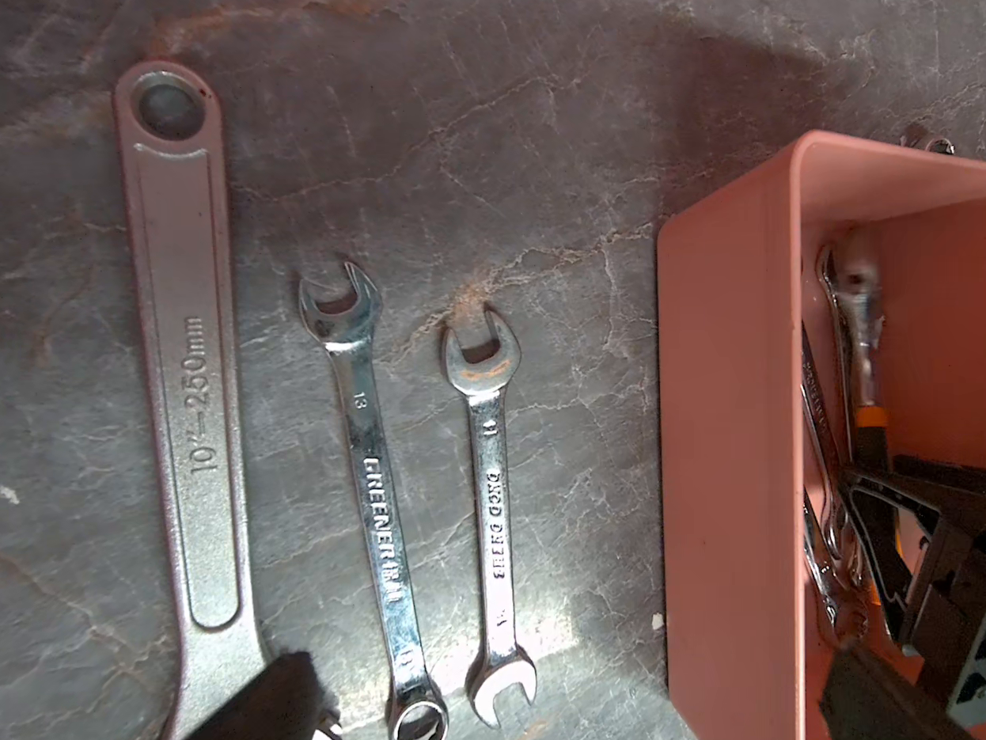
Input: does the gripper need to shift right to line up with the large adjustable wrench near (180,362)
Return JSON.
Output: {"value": false}
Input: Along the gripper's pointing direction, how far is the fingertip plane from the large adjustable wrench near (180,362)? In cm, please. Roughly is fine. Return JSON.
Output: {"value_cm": 8}
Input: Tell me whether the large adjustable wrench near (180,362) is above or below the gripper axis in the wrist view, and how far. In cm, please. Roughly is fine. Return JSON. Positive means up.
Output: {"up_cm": 2}
